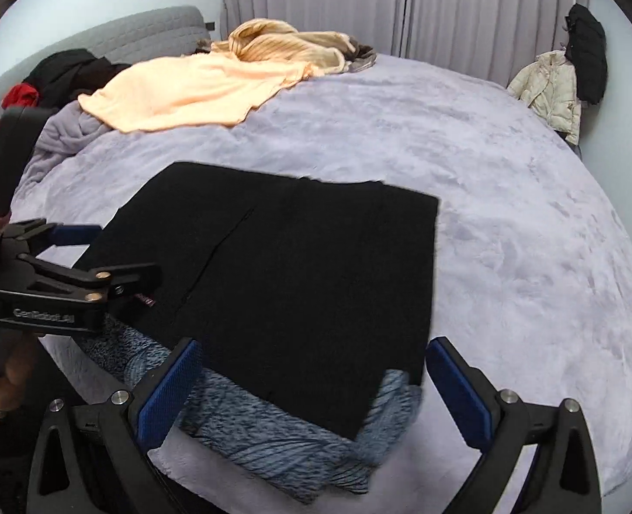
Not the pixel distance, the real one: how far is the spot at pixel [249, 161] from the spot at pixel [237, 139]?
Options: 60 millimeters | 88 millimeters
88 millimeters
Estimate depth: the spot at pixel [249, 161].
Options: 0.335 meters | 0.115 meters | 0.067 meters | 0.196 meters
0.335 meters
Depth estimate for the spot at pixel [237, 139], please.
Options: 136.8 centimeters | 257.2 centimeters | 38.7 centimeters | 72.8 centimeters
38.7 centimeters
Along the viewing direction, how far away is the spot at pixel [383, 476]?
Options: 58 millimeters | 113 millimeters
113 millimeters
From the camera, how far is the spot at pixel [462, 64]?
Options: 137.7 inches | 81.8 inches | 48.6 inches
48.6 inches
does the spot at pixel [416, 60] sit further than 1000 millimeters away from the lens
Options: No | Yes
Yes
